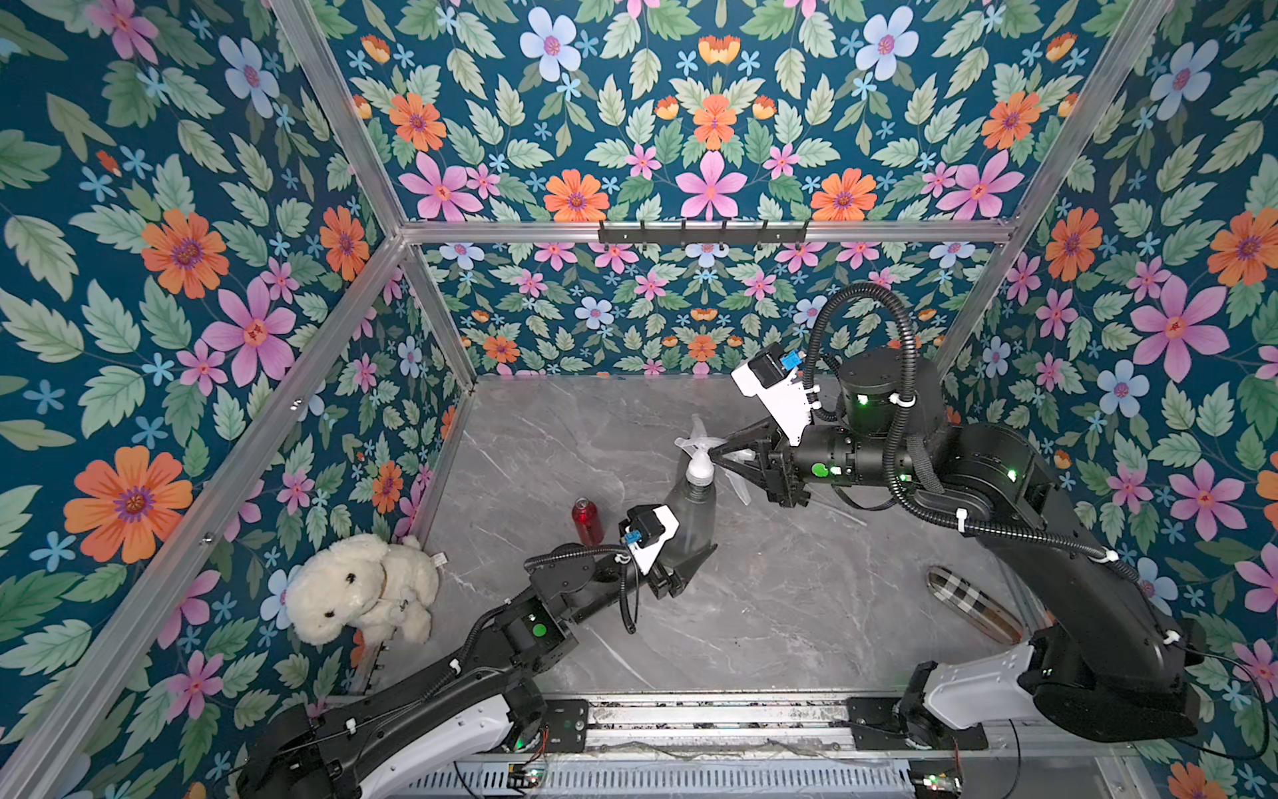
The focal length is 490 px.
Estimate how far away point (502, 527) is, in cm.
98.0
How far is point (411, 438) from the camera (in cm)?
104.2
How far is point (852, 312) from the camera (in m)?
1.128
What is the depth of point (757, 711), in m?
0.766
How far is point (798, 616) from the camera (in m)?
0.862
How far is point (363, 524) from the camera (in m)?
0.883
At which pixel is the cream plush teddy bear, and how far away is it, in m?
(381, 590), 0.770 m
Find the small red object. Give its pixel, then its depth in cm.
(586, 513), 88.0 cm
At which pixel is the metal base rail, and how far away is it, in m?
(571, 724), 0.752 m
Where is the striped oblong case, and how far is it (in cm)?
(946, 584), 86.1 cm
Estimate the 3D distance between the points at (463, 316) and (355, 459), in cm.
41.6
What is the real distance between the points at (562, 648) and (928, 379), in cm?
48.6
